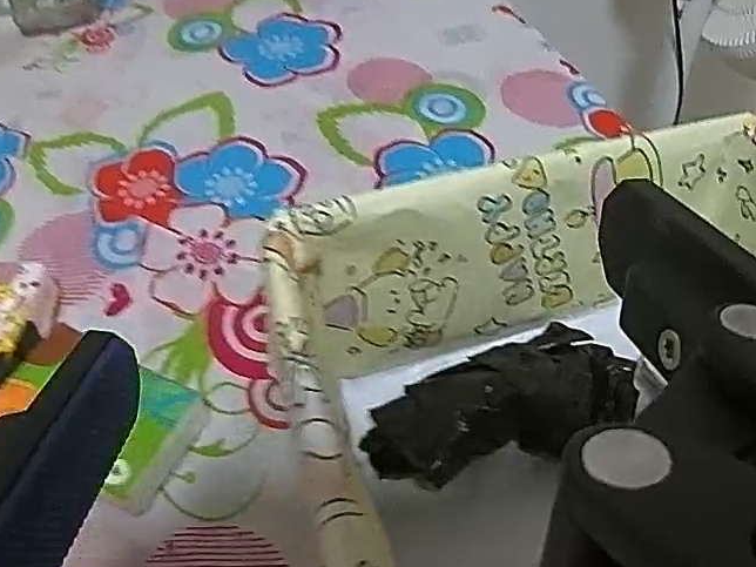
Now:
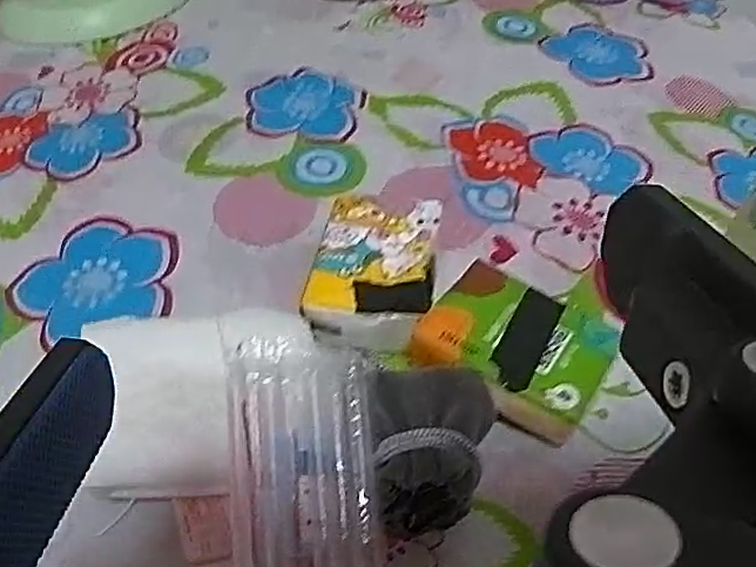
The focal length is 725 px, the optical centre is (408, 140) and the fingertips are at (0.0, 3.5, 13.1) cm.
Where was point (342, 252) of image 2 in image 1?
out of view
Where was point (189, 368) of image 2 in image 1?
out of view
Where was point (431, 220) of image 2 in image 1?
[31, 283]
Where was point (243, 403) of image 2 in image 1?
out of view
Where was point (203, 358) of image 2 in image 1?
out of view
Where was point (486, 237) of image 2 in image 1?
[104, 287]
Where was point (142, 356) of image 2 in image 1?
out of view
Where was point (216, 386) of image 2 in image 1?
out of view
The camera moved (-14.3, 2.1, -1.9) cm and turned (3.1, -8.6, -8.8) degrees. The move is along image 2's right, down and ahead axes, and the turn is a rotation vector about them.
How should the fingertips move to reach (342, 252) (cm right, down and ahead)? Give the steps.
Same point in image 1: out of view, so can't triangulate
Depth by eye ≈ 30.6 cm
Right of the camera = (x − centre x) × depth / focal length = (342 − 408) × 30.6 / 725 = -2.8 cm
Down from the camera = (y − centre y) × depth / focal length = (252 − 140) × 30.6 / 725 = 4.7 cm
From the fingertips = (right, down, depth) − fingertips = (-2.8, 4.7, 30.6) − (0.0, 3.5, 13.1) = (-2.8, 1.2, 17.5) cm
Between the fingers? no
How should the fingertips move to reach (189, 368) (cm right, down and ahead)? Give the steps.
Same point in image 1: out of view, so can't triangulate
Depth by eye ≈ 22.6 cm
Right of the camera ≈ -7.3 cm
Down from the camera ≈ 7.6 cm
From the fingertips = (right, down, depth) − fingertips = (-7.3, 7.6, 22.6) − (0.0, 3.5, 13.1) = (-7.3, 4.1, 9.5) cm
Between the fingers? no
